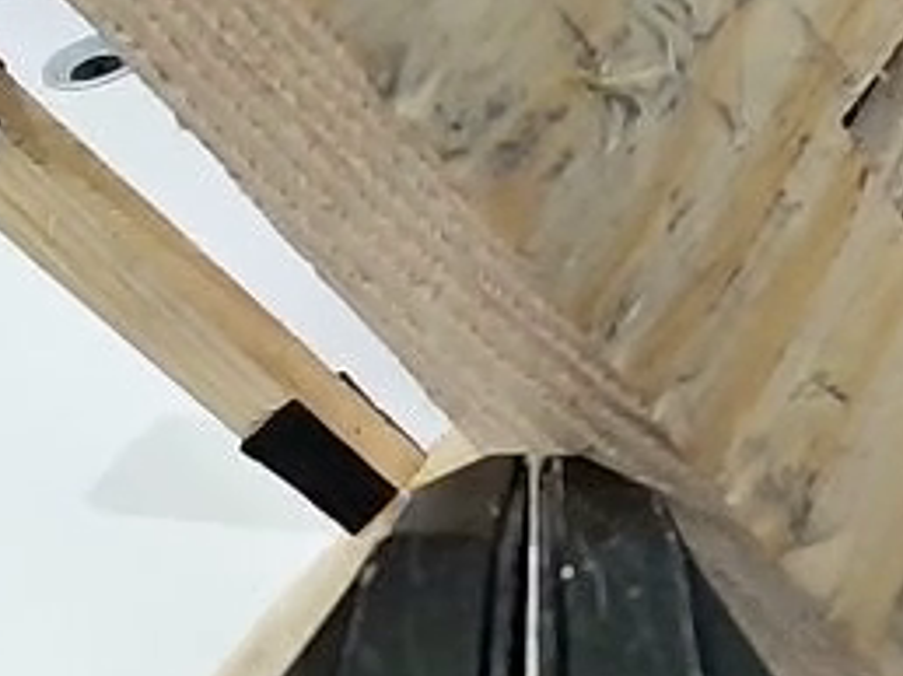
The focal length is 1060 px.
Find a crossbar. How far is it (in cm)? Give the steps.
Pixel: (110, 222)
Opposite edges: (74, 292), (153, 203)
Span in the image = sqrt((153 - 74)**2 + (292 - 203)**2) = 119 px
Physical span ~ 1.9 cm
Distance from the camera = focal length * physical span / span in the image = 1060 * 1.9 / 119 = 16.9 cm
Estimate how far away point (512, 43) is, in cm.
7.9
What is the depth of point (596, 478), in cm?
8.6
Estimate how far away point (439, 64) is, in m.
0.076
